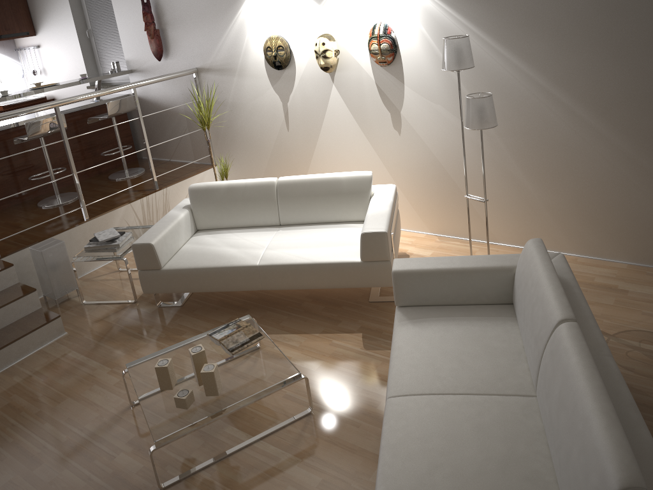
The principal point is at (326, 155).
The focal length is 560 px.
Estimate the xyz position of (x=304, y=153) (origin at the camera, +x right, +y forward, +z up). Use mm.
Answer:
(-206, 5219, 20)

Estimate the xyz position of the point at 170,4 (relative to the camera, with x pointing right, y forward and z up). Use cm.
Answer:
(-158, 566, 153)

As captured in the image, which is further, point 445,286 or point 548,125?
point 548,125

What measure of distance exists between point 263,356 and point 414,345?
83 centimetres

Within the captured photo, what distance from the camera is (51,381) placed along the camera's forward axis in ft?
11.2

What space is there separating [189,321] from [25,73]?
5.59 meters

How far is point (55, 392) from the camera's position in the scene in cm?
330

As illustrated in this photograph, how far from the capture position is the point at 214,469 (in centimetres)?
258

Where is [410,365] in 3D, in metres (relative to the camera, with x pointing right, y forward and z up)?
(0.38, 2.49, -0.93)

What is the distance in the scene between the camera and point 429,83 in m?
4.26

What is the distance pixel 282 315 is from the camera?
149 inches

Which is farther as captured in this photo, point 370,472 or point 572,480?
point 370,472

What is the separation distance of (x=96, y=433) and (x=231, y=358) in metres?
0.79

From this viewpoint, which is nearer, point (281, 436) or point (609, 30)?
point (281, 436)

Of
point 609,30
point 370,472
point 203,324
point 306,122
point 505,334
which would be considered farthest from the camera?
point 306,122

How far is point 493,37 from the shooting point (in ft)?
12.7

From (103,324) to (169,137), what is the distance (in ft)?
9.02

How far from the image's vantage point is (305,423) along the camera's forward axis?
2.78 meters

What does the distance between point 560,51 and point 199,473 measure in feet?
10.5

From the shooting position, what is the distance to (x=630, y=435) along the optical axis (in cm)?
174

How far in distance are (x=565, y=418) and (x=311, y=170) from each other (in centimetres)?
363

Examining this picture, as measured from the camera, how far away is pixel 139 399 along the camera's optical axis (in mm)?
2740

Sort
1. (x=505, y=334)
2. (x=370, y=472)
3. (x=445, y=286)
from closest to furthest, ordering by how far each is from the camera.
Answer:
(x=370, y=472) < (x=505, y=334) < (x=445, y=286)
